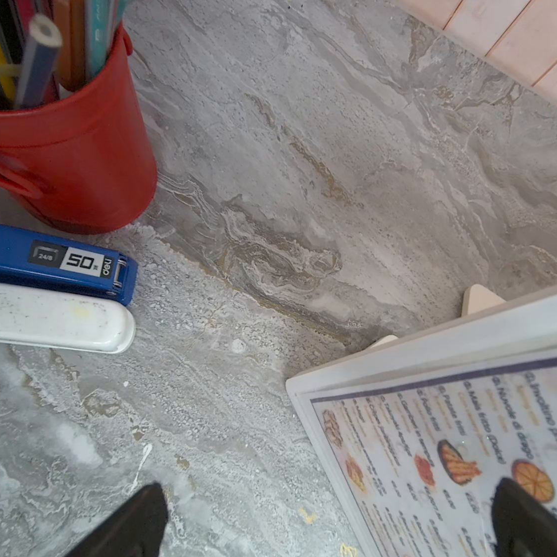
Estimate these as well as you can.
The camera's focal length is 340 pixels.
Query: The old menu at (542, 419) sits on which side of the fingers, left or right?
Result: Right
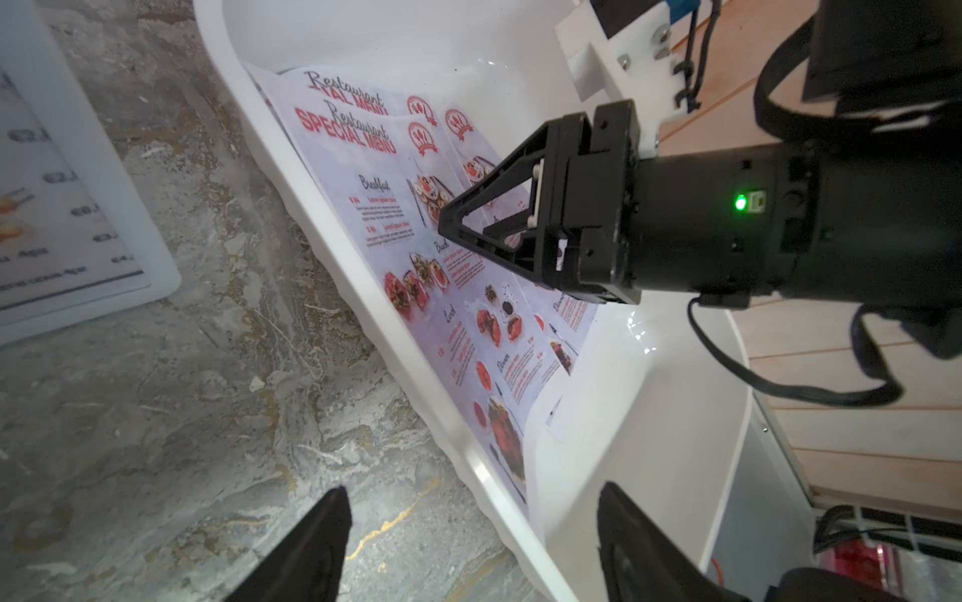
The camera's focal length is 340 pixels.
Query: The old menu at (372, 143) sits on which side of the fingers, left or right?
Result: Left
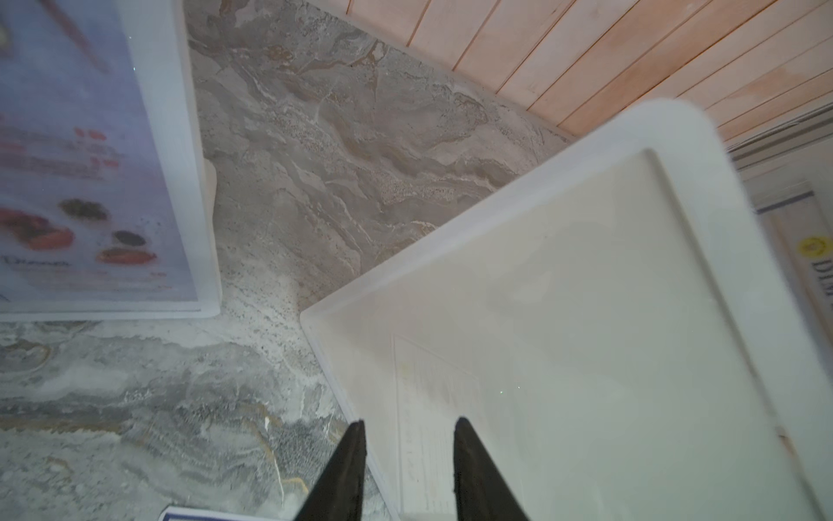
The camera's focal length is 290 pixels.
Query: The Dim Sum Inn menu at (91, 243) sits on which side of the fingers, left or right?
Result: Left
